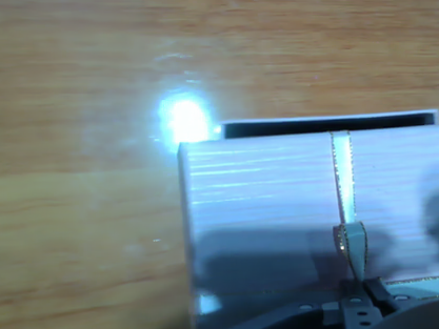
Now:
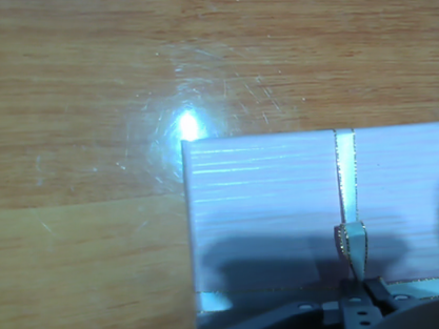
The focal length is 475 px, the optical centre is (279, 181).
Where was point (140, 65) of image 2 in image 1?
[171, 53]
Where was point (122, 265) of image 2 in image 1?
[156, 221]
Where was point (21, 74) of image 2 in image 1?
[71, 58]
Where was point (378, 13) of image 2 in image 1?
[373, 12]
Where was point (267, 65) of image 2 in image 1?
[279, 55]
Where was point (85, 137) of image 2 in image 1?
[125, 113]
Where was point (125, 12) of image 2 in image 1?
[159, 7]
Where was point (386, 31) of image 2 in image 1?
[380, 27]
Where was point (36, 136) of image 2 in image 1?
[84, 111]
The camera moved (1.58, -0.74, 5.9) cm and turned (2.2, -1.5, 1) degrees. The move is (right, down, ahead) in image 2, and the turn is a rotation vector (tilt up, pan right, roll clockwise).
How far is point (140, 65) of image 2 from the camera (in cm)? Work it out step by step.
In image 1: (171, 53)
Lens distortion: small
Corrected for the turn = (171, 53) rotated by (-2.2, 1.5, -1) degrees = (183, 75)
Shift in x = 183 - 140 = 43 px
Pixels from centre = 183 - 279 = -96 px
Depth = (focal length × move right - pixels from centre × move ahead) / shift = (475 × 1.58 - (-96) × 5.9) / 43 = (750.5 - (-566.4)) / 43 = 1316.9 / 43 = 30.6 cm
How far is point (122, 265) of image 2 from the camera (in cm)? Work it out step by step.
In image 1: (156, 221)
Lens distortion: small
Corrected for the turn = (156, 221) rotated by (-2.2, 1.5, -1) degrees = (170, 241)
Shift in x = 170 - 122 = 48 px
Pixels from centre = 170 - 279 = -109 px
Depth = (focal length × move right - pixels from centre × move ahead) / shift = (475 × 1.58 - (-109) × 5.9) / 48 = (750.5 - (-643.1)) / 48 = 1393.6 / 48 = 29.0 cm
